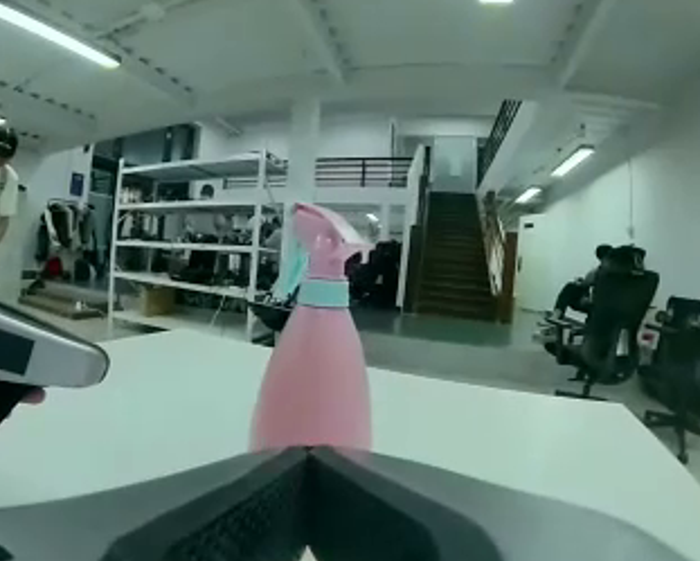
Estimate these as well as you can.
**From the camera's viewpoint, is pixel 410,399 closer in than pixel 282,79?**
yes

**Between pixel 473,451 and pixel 160,447, which is nearer the lens?**
pixel 160,447

**How far back from the lens is pixel 115,100?**
roughly 3113 millimeters

**depth of pixel 464,420**
roughly 377 millimeters

**Pixel 471,84 — depth?**
roughly 2845 millimeters

